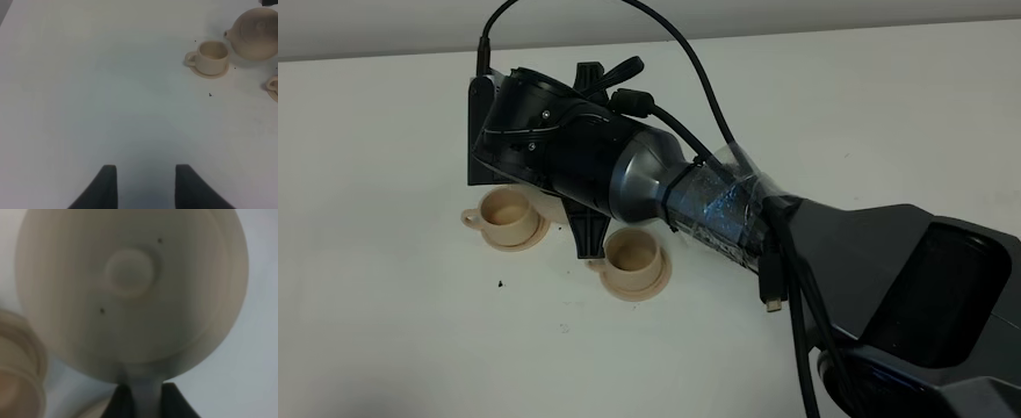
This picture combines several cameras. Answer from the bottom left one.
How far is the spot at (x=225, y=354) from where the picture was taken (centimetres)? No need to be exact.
30 cm
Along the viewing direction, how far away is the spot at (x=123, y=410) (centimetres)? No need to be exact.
9 cm
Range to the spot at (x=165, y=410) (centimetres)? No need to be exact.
9 cm
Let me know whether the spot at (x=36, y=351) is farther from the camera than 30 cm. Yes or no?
no
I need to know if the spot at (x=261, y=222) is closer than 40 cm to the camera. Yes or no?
yes
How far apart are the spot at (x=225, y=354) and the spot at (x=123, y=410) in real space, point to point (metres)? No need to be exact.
0.22 m
